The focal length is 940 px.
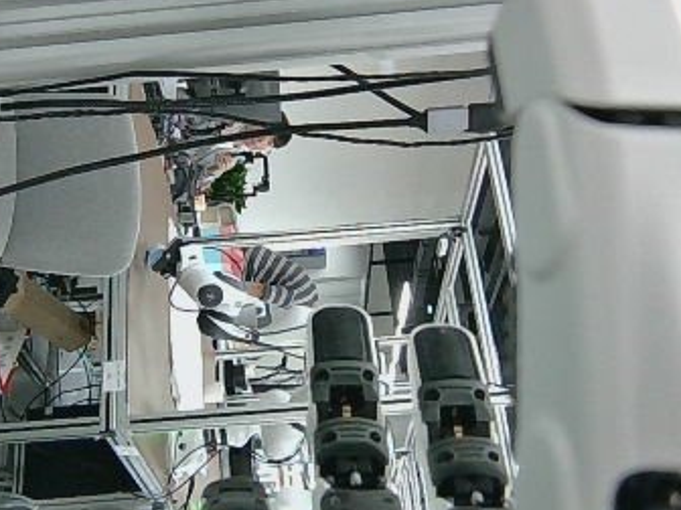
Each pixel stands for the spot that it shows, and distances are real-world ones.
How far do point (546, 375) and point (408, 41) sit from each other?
49.9 centimetres

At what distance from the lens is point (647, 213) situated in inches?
3.24

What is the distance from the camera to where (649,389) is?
79 millimetres

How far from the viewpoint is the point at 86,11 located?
54.8 cm

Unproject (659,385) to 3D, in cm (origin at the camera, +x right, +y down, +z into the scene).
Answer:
(2.6, 1.1, 7.9)

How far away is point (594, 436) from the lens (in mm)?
79

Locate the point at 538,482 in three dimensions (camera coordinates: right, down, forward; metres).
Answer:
(0.017, 0.020, 0.084)

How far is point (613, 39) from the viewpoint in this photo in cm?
8.7

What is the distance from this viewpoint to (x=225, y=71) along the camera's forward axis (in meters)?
0.565

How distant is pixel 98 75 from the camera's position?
0.547m

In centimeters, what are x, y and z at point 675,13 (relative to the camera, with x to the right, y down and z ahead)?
(3.0, -2.2, 8.9)

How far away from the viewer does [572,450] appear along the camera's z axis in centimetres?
8.1

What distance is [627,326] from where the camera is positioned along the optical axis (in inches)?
3.15

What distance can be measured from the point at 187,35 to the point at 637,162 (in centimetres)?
49.1

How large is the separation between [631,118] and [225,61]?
48.5 cm

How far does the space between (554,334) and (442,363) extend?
0.157 meters

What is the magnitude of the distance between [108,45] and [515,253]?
1.610 feet

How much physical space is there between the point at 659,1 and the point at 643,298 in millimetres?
29
